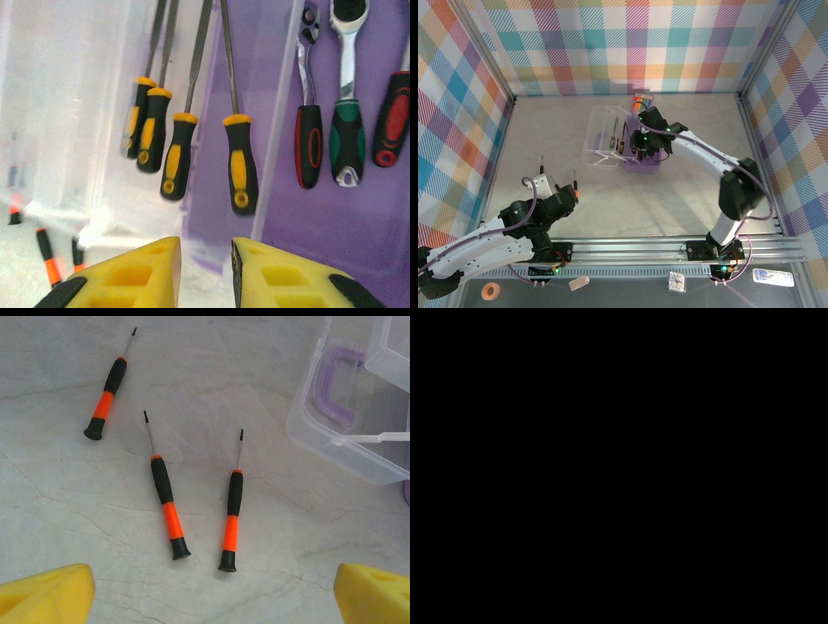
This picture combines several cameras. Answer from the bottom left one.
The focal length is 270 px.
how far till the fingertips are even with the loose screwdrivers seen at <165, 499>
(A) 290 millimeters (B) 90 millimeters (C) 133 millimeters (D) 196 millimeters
C
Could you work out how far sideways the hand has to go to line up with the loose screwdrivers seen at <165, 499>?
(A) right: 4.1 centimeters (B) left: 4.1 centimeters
B
